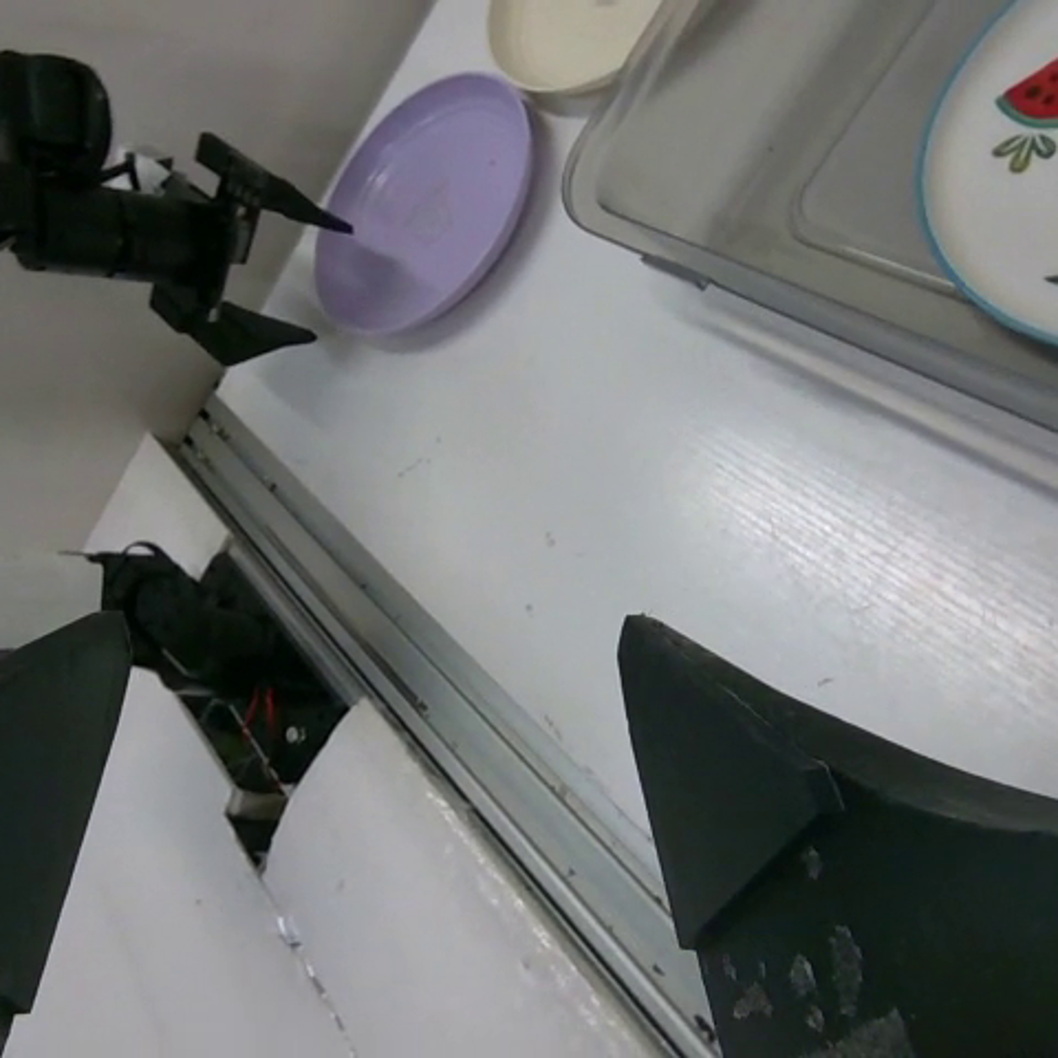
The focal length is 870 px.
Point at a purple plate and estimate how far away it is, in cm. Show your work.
Pixel: (430, 192)
Endpoints: (337, 324), (514, 88)
Size in pixels = √((514 − 337)² + (324 − 88)²) = 295 px
Actual size ≈ 20.2 cm
Depth = focal length × actual size ÷ size in pixels = 870 × 20.2 ÷ 295 = 59.6 cm
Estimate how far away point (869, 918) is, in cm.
6.9
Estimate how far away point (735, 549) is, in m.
0.414
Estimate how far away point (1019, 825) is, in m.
0.059
